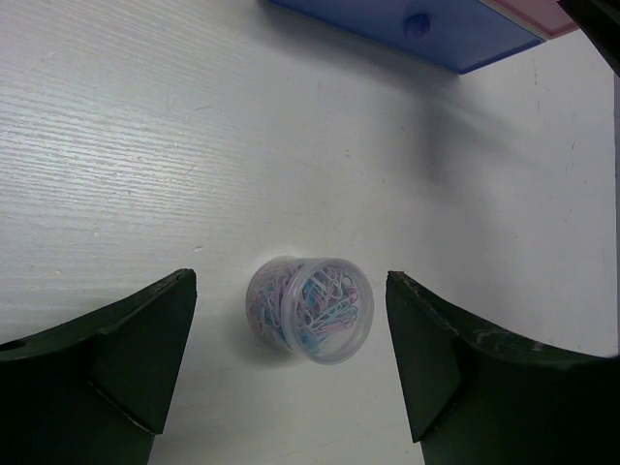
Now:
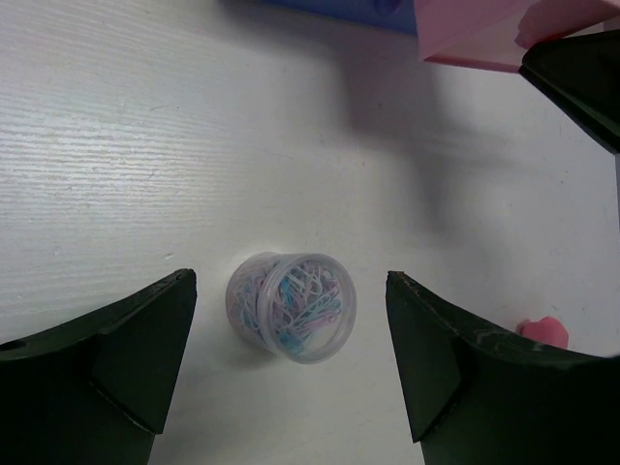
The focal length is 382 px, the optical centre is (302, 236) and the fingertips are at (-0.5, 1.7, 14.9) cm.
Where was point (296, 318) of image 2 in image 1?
[315, 320]
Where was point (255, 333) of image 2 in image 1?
[275, 331]
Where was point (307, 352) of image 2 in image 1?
[323, 353]
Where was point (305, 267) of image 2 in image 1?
[328, 271]
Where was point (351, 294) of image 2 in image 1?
[368, 300]
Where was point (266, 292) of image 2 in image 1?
[292, 291]
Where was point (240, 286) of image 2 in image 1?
[262, 285]
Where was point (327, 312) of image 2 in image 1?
[344, 317]
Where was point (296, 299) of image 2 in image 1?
[318, 301]
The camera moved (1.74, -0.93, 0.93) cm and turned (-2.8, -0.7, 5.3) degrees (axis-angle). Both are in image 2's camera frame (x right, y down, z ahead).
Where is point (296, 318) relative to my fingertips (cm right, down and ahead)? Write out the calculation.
In image 1: (315, 320)
Lens distortion: small
With the camera's turn undone = (315, 320) rotated by (2.8, 0.7, -5.3) degrees = (326, 299)
Parallax in x = 326 - 296 = 30 px
Pixels from centre = 326 - 302 = 24 px
Depth = (focal length × move right - pixels from centre × move ahead) / parallax = (382 × 1.74 - 24 × 0.93) / 30 = (664.68 - 22.32) / 30 = 642.36 / 30 = 21.4 cm
Right of the camera = (x - centre x) × depth / focal length = (296 - 302) × 21.4 / 382 = -0.3 cm
Down from the camera = (y - centre y) × depth / focal length = (318 - 236) × 21.4 / 382 = 4.6 cm
Offset = (right, down, depth) - fingertips = (-0.3, 4.6, 21.4) - (-0.5, 1.7, 14.9) = (0.2, 2.9, 6.5) cm
Is that point where the fingertips would close? no
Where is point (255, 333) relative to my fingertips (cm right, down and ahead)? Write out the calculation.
In image 1: (275, 331)
Lens distortion: small
With the camera's turn undone = (275, 331) rotated by (2.8, 0.7, -5.3) degrees = (288, 313)
Parallax in x = 288 - 255 = 33 px
Pixels from centre = 288 - 302 = -14 px
Depth = (focal length × move right - pixels from centre × move ahead) / parallax = (382 × 1.74 - (-14) × 0.93) / 33 = (664.68 - (-13.02)) / 33 = 677.7 / 33 = 20.5 cm
Right of the camera = (x - centre x) × depth / focal length = (255 - 302) × 20.5 / 382 = -2.5 cm
Down from the camera = (y - centre y) × depth / focal length = (333 - 236) × 20.5 / 382 = 5.2 cm
Offset = (right, down, depth) - fingertips = (-2.5, 5.2, 20.5) - (-0.5, 1.7, 14.9) = (-2.0, 3.5, 5.6) cm
Is that point where the fingertips would close? no
